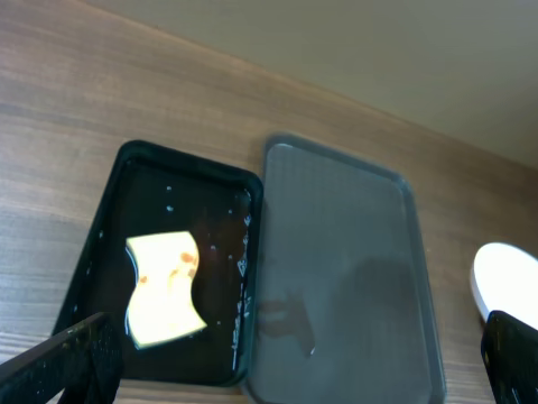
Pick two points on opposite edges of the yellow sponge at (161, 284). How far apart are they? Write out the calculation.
True size ≈ 11.6 cm
Opposite edges: (156, 233), (168, 341)
Size in the image = sqrt((168 - 156)^2 + (341 - 233)^2) = 109 px
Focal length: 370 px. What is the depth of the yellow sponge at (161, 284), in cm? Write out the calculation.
Distance = focal length * true size / size in the image = 370 * 11.6 / 109 = 39.4 cm
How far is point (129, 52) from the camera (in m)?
0.56
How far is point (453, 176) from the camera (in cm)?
77.5
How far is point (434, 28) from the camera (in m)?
0.62
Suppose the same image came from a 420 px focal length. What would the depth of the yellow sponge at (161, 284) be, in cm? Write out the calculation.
Distance = focal length * true size / size in the image = 420 * 11.6 / 109 = 44.7 cm
